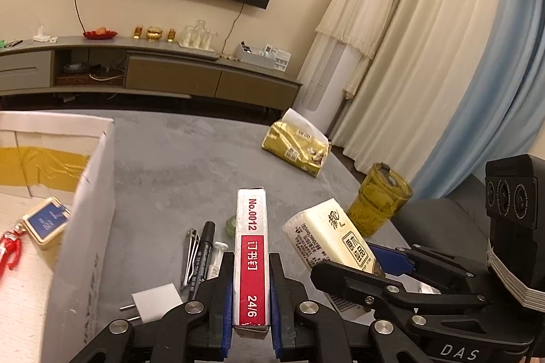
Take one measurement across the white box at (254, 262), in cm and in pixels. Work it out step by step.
Real size ≈ 1.4 cm
Edges: (234, 262), (268, 262)
Apparent size = 268 - 234 = 34 px
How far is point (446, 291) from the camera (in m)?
0.123
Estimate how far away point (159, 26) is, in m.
1.276
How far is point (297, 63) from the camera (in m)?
1.805
